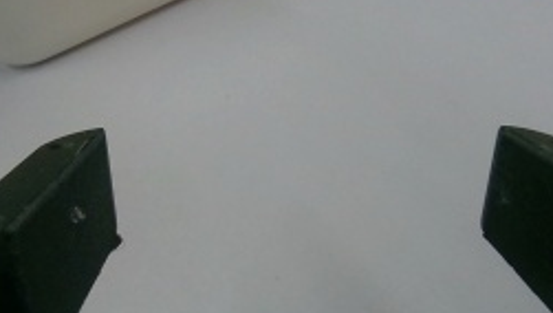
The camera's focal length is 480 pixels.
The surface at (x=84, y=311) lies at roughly 209 millimetres from the camera.
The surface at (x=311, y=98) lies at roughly 303 millimetres from the camera.
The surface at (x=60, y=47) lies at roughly 360 millimetres from the camera.
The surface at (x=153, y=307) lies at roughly 208 millimetres from the camera.
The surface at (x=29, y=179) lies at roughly 79 millimetres from the camera.
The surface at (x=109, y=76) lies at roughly 343 millimetres from the camera.
